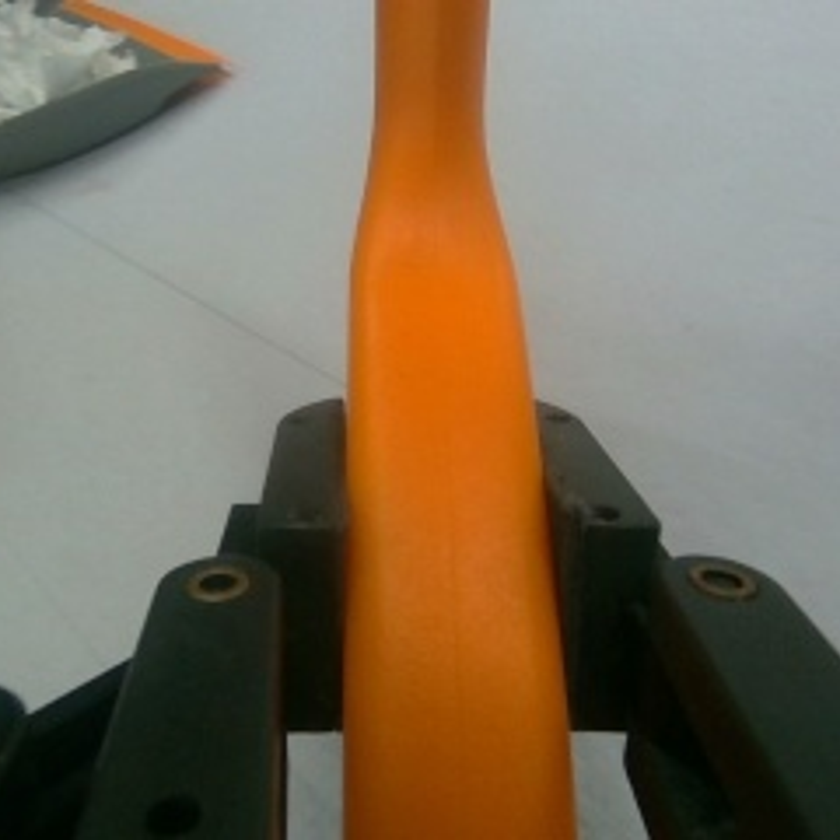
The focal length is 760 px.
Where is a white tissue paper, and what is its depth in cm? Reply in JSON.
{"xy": [19, 57], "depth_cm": 35.1}
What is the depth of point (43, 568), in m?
0.20
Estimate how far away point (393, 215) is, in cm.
10.6
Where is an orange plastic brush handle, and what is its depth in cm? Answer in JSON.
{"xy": [456, 708], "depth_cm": 7.3}
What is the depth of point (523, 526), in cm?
8.2
